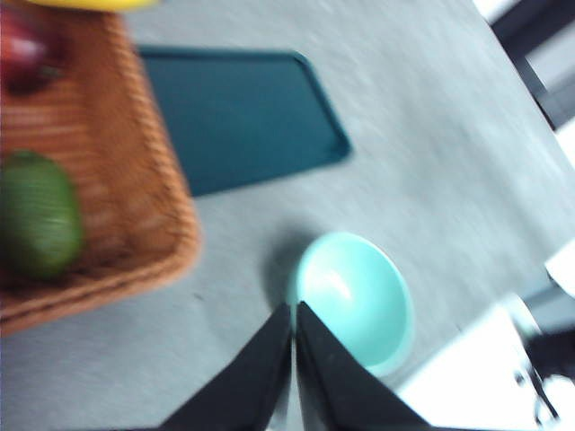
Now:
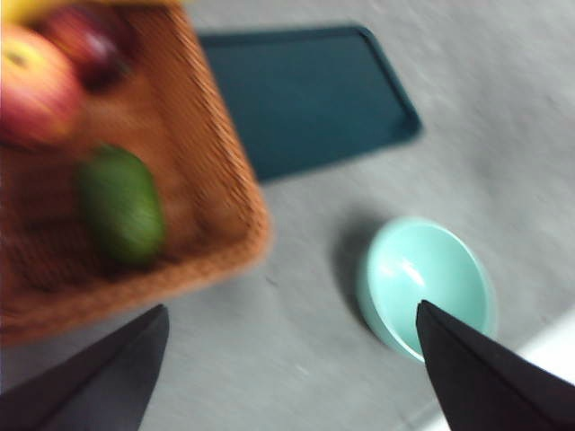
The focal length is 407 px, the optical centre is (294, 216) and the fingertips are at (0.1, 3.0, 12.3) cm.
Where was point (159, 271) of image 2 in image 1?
[72, 286]
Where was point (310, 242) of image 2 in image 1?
[241, 256]
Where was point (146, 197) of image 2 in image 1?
[63, 206]
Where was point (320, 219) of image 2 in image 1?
[252, 233]
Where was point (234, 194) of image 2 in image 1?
[163, 206]
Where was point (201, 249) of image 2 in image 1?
[123, 262]
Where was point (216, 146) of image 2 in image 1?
[144, 155]
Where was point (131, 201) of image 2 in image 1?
[45, 211]
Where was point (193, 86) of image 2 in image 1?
[125, 95]
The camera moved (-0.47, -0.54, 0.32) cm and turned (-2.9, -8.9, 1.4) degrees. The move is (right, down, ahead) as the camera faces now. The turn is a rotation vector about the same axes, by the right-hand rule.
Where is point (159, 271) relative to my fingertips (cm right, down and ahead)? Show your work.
Match in image 1: (72, 286)
Lens distortion: small
With the camera's turn undone = (72, 286) rotated by (2.9, 8.9, -1.4) degrees = (151, 265)
Disparity in x = 151 - 159 = -8 px, too small to triangulate
Depth ≈ 27.4 cm
Right of the camera = (x - centre x) · depth / focal length = (159 - 294) · 27.4 / 407 = -9.1 cm
Down from the camera = (y - centre y) · depth / focal length = (271 - 216) · 27.4 / 407 = 3.7 cm
From the fingertips = (right, down, depth) - fingertips = (-9.1, 3.7, 27.4) - (0.1, 3.0, 12.3) = (-9.2, 0.7, 15.1) cm
Between the fingers? no
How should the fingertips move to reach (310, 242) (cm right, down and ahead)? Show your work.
Match in image 1: (241, 256)
Lens distortion: small
With the camera's turn undone = (241, 256) rotated by (2.9, 8.9, -1.4) degrees = (305, 236)
Disparity in y = 236 - 242 = -6 px, too small to triangulate
Depth ≈ 37.7 cm
Right of the camera = (x - centre x) · depth / focal length = (310 - 294) · 37.7 / 407 = 1.5 cm
Down from the camera = (y - centre y) · depth / focal length = (242 - 216) · 37.7 / 407 = 2.4 cm
From the fingertips = (right, down, depth) - fingertips = (1.5, 2.4, 37.7) - (0.1, 3.0, 12.3) = (1.4, -0.6, 25.4) cm
Between the fingers? no
